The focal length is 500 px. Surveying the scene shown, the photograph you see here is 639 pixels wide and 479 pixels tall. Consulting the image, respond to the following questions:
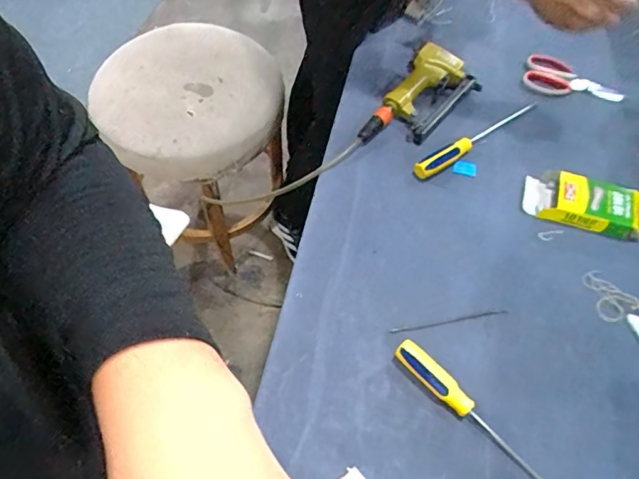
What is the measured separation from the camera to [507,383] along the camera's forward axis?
655 millimetres

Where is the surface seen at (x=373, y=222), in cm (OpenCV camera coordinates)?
(8.4, -2.7, 78.4)

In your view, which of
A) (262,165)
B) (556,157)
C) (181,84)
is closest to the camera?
(556,157)

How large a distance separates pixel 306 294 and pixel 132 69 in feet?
2.730

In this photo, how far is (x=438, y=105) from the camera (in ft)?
2.994

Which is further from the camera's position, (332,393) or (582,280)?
(582,280)

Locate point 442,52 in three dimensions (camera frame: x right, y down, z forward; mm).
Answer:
(219, -333, 899)

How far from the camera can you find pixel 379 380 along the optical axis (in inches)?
25.62

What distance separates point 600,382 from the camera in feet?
2.169

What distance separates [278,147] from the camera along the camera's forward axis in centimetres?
159.5

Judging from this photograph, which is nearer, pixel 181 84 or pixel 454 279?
pixel 454 279

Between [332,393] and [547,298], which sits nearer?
[332,393]

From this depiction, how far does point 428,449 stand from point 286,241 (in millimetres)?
1080

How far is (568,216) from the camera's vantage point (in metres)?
0.748

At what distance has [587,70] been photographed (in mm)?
961

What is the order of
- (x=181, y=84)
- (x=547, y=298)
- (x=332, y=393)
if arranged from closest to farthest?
1. (x=332, y=393)
2. (x=547, y=298)
3. (x=181, y=84)

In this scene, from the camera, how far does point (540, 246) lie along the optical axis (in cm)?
74.9

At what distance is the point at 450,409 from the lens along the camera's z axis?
2.048ft

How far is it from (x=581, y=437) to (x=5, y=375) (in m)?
0.629

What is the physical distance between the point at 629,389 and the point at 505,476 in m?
0.212

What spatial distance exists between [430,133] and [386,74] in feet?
0.561

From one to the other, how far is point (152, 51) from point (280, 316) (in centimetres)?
86.1

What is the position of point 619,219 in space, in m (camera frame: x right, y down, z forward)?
(0.442, -0.029, 0.742)
